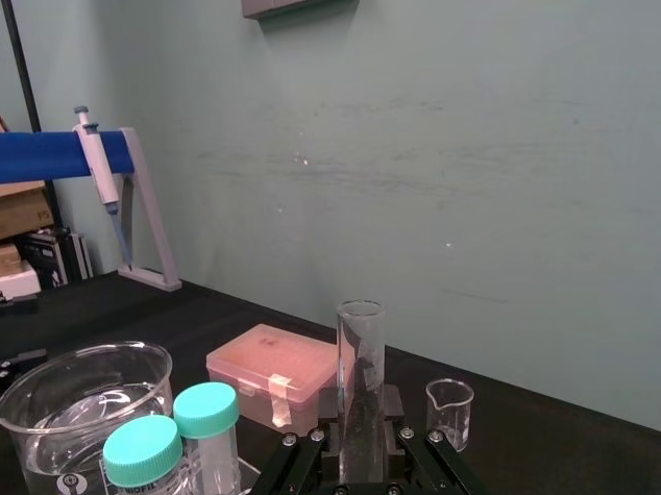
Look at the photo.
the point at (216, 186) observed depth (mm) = 1074
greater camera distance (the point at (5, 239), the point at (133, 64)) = point at (5, 239)
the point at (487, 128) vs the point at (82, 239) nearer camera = point at (487, 128)
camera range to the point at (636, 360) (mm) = 598
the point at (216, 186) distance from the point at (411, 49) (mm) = 604
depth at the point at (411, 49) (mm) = 687
